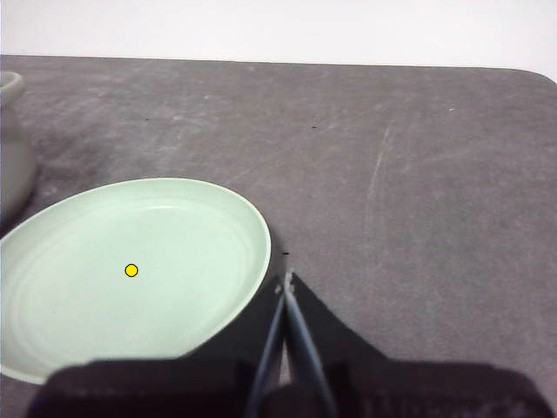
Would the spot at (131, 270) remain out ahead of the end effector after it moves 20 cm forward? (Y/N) N
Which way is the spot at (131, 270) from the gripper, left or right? I'd say left.
